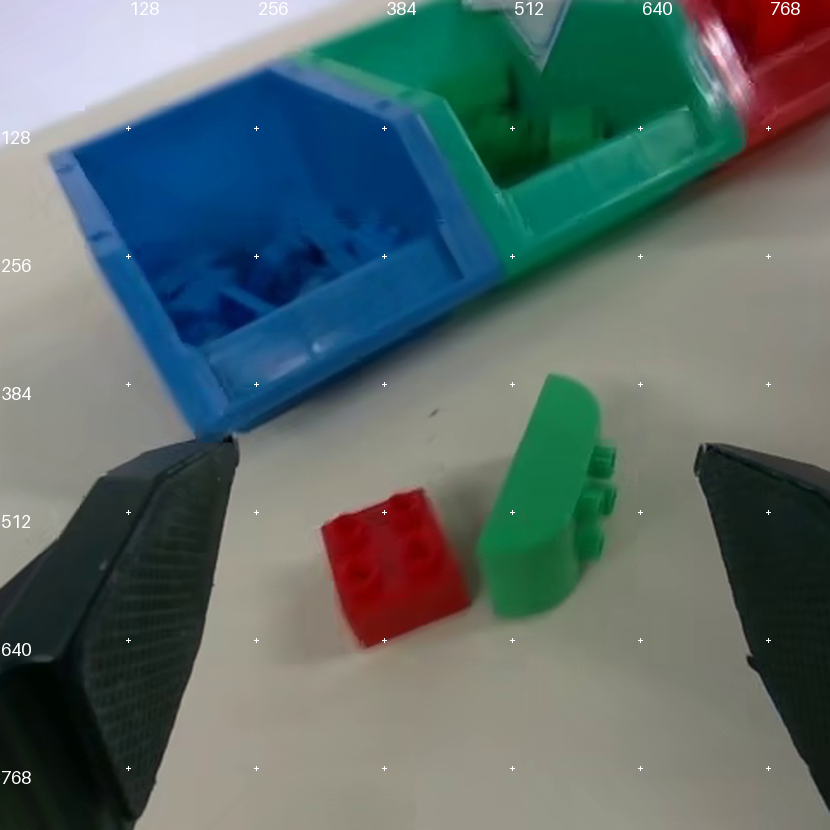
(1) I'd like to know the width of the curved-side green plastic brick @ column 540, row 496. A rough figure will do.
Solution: 3 centimetres
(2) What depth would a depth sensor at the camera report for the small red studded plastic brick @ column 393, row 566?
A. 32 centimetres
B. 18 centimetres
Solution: B.
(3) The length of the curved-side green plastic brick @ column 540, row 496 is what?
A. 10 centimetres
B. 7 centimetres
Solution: B.
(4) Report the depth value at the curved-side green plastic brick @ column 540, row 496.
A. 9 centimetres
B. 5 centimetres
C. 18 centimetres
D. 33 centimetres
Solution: C.
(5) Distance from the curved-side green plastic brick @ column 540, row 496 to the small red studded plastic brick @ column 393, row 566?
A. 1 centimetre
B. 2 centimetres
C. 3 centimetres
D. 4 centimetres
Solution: D.
